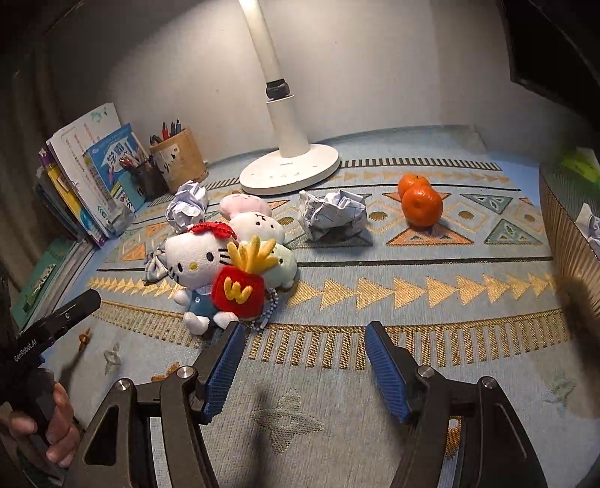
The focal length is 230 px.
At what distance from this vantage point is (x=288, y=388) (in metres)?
0.132

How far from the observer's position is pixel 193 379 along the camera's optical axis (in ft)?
0.245

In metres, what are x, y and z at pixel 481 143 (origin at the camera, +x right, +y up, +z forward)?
(0.327, 0.223, 0.282)

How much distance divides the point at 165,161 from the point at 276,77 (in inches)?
10.49

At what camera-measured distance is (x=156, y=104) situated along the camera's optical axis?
13.77 inches

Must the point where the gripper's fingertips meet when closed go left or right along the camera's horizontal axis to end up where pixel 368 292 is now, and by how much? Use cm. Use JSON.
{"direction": "right", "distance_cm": 4.9}

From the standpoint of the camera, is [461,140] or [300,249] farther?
[461,140]

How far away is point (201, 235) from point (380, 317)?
143 mm

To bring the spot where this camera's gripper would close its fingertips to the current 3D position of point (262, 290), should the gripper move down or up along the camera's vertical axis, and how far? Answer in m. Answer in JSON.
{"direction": "up", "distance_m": 0.019}

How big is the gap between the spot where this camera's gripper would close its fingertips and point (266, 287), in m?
0.053

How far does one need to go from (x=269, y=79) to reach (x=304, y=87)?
0.275 feet

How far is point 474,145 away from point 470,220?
23.6 centimetres

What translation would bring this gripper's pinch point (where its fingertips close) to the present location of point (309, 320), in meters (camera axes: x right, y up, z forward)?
(0.004, -0.003, 0.035)

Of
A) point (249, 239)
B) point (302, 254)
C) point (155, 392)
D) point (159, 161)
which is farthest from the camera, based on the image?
point (159, 161)

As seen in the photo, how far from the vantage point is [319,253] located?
208 millimetres

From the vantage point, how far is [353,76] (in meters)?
0.286

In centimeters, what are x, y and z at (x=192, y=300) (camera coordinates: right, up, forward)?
(-8.5, -2.7, 16.2)

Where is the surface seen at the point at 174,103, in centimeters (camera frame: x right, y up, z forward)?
(-27.6, 35.1, 35.1)

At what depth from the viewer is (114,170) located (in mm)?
369

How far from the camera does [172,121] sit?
0.383 metres

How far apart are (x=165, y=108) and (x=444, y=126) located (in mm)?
574

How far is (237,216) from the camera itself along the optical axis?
19.4 cm

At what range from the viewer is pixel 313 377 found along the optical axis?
13.4 cm

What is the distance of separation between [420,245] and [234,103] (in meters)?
0.415

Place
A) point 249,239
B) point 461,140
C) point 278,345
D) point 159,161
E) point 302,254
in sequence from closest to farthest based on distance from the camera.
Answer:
point 278,345
point 249,239
point 302,254
point 461,140
point 159,161

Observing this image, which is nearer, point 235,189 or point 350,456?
point 350,456

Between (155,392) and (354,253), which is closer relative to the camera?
(155,392)
